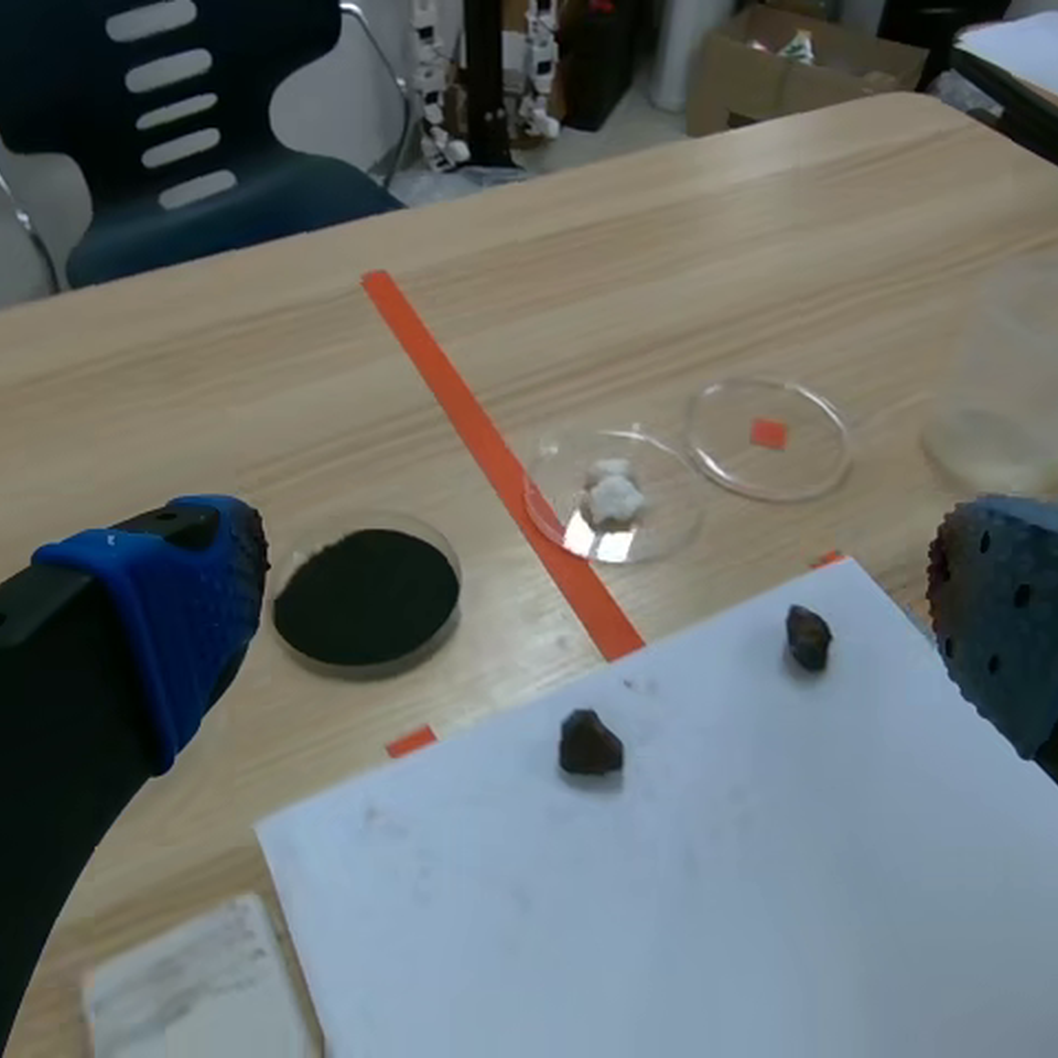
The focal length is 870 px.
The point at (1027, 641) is 25 cm above the work surface.
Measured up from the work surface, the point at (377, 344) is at 0 cm.
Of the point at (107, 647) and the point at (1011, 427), the point at (1011, 427) is lower.
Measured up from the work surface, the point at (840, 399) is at 0 cm.
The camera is 33 cm above the work surface.
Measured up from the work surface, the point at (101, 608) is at 26 cm.
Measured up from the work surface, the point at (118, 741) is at 25 cm.
